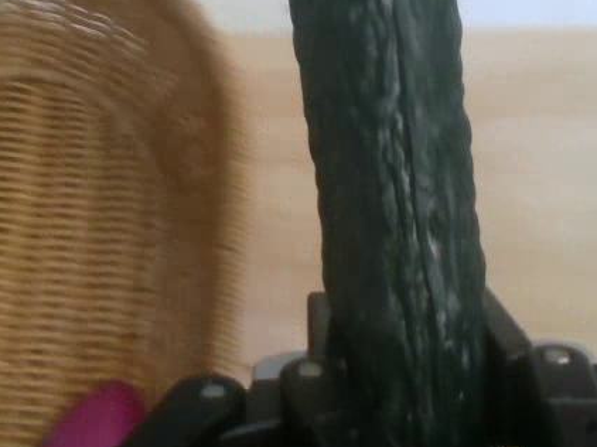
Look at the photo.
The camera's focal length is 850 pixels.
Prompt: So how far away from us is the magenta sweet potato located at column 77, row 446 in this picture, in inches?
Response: Maybe 11.8 inches.

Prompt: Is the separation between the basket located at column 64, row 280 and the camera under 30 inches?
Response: yes

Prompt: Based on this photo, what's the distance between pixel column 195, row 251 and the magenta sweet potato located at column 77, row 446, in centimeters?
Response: I'd say 9.2 centimeters.

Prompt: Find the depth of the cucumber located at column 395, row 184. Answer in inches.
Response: Somewhere near 5.6 inches.

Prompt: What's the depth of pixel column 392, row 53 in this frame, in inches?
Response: I'd say 5.6 inches.

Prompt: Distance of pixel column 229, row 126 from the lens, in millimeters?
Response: Maybe 319 millimeters.

